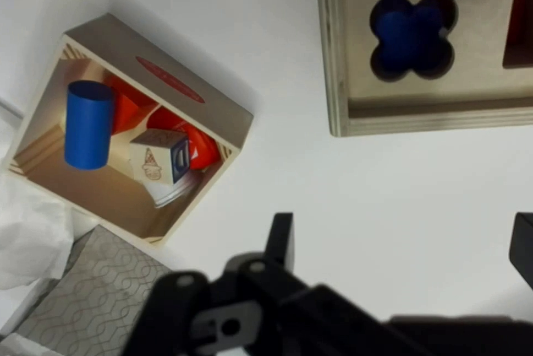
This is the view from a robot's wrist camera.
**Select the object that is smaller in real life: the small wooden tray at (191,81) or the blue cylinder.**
the blue cylinder

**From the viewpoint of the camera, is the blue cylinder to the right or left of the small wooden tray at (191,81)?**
left

